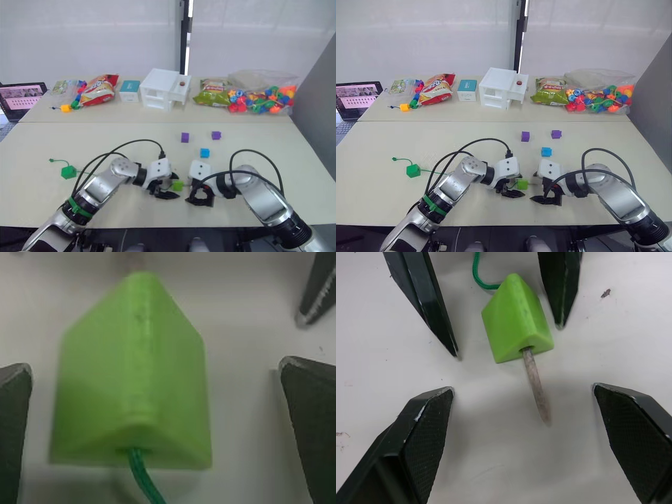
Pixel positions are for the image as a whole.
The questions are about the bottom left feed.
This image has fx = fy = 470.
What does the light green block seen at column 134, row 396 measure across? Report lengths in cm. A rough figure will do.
around 3 cm
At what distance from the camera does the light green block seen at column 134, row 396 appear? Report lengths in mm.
around 76 mm
